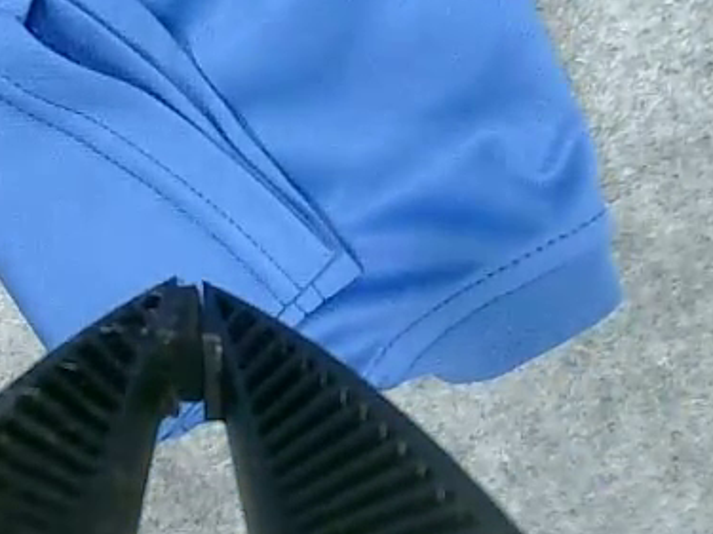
### what depth is the spot at pixel (525, 493) at
(A) 130.1 centimeters
(B) 27.6 centimeters
(C) 60.0 centimeters
(B)

### Please tell me the depth of the spot at pixel (607, 37) as seen from the camera.
(A) 14.5 centimeters
(B) 22.0 centimeters
(B)

### depth from camera for the spot at pixel (504, 236)
(A) 23.3 centimeters
(B) 36.6 centimeters
(A)

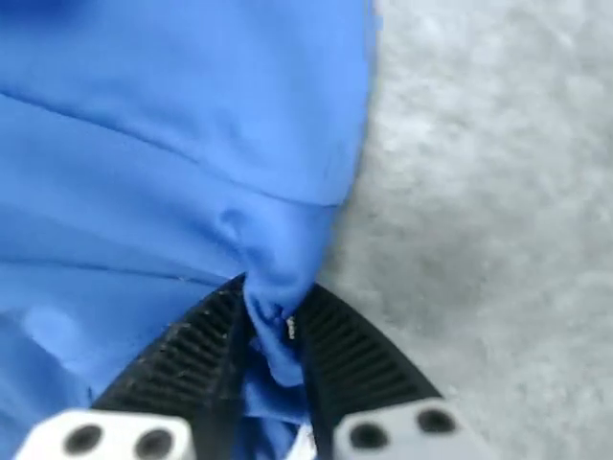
### what depth is the blue shirt at (192, 126) at
(A) 22.5 centimeters
(B) 10.8 centimeters
(C) 15.6 centimeters
(D) 7.5 centimeters
(B)

### Please tell me the depth of the spot at pixel (415, 124) as seen from the camera.
(A) 5.8 centimeters
(B) 3.1 centimeters
(C) 10.8 centimeters
(D) 19.9 centimeters
(C)

### depth from camera for the spot at pixel (72, 176)
(A) 11.5 centimeters
(B) 17.1 centimeters
(C) 5.2 centimeters
(D) 7.7 centimeters
(A)

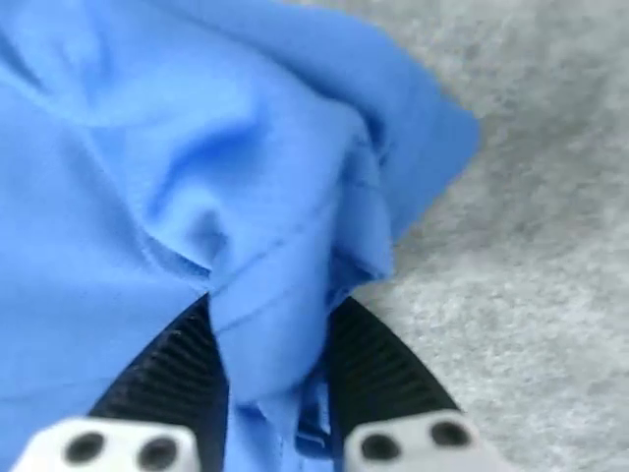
### what depth is the spot at pixel (570, 416) at
(A) 24.7 centimeters
(B) 5.9 centimeters
(C) 15.3 centimeters
(D) 9.5 centimeters
(C)

### Please tell me the depth of the spot at pixel (522, 352) as seen from the camera.
(A) 13.5 centimeters
(B) 20.7 centimeters
(C) 5.7 centimeters
(D) 8.8 centimeters
(A)

### depth from camera for the spot at pixel (605, 207)
(A) 10.3 centimeters
(B) 19.4 centimeters
(C) 2.9 centimeters
(D) 5.5 centimeters
(A)

